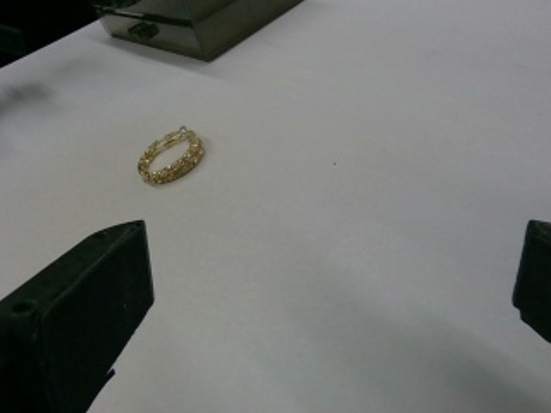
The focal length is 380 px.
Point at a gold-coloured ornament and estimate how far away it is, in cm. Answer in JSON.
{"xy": [159, 176], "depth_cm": 23.1}
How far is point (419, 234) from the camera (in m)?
0.158
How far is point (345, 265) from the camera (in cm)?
15.7
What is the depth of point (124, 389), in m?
0.144
